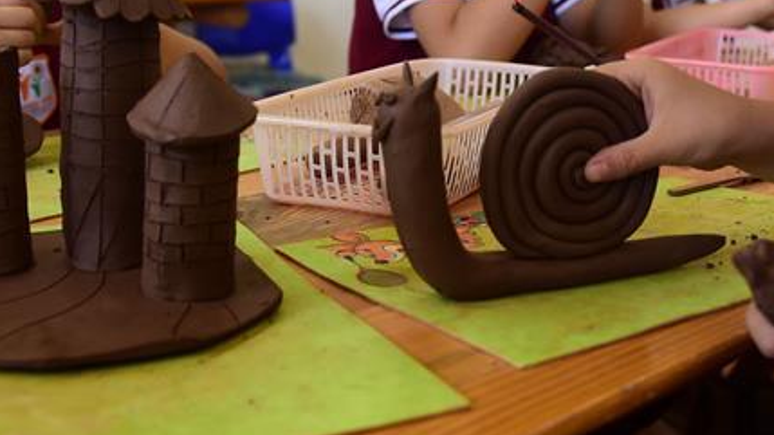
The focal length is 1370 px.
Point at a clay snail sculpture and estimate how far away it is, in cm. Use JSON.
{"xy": [527, 190], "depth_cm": 70.6}
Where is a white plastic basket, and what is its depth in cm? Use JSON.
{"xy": [350, 150], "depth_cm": 83.2}
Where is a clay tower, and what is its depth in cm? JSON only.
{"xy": [107, 91], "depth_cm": 66.5}
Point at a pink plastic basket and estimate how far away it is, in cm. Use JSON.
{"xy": [742, 60], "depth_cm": 144.1}
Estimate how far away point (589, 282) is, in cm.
70.9
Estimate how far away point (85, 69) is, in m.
0.665
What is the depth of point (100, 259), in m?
0.664
